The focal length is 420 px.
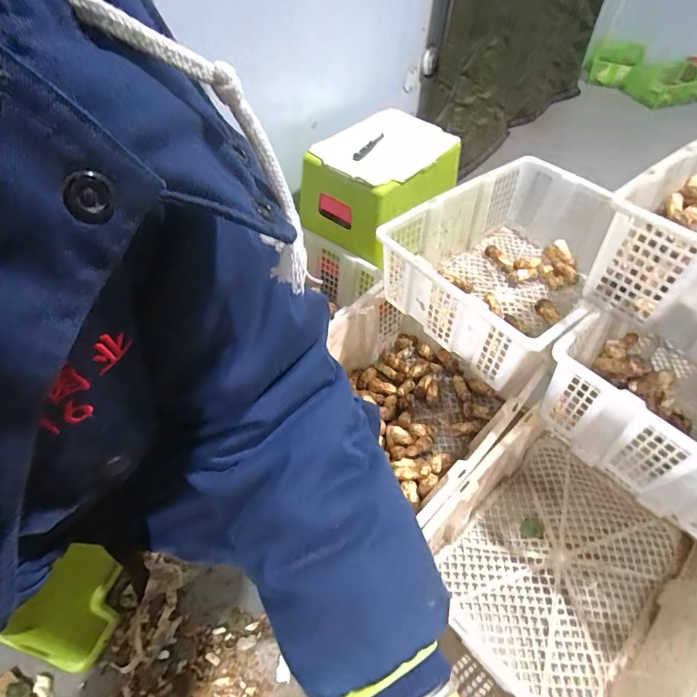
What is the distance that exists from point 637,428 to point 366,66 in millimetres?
1202

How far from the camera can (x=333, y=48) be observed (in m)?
1.252

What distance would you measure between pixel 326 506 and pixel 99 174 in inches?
8.32

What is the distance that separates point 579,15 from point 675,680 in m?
2.151

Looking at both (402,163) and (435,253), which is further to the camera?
(402,163)

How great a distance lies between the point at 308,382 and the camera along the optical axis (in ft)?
0.938

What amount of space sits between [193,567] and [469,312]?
0.608 m

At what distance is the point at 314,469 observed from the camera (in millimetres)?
265

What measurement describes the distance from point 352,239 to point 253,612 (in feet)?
2.454

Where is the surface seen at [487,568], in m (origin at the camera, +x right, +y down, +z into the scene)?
(0.233, 0.367, 0.708)

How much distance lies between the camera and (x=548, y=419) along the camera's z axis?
69.1cm

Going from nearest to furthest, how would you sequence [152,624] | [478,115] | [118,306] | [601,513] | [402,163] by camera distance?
1. [118,306]
2. [152,624]
3. [601,513]
4. [402,163]
5. [478,115]

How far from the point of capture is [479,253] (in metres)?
0.987

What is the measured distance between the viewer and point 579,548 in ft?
2.373

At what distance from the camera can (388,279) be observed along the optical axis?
0.835 m

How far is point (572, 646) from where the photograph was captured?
2.098ft

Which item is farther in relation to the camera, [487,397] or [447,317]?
[487,397]

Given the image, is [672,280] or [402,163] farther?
[402,163]

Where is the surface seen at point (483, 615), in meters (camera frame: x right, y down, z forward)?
(0.213, 0.421, 0.667)

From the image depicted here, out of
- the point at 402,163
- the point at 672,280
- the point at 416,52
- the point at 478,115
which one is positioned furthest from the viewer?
the point at 478,115

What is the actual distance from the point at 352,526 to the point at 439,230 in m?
0.730

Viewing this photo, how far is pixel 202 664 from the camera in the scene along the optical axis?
62.1 centimetres

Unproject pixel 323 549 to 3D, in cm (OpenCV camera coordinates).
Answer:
(-1.5, 11.7, 24.8)
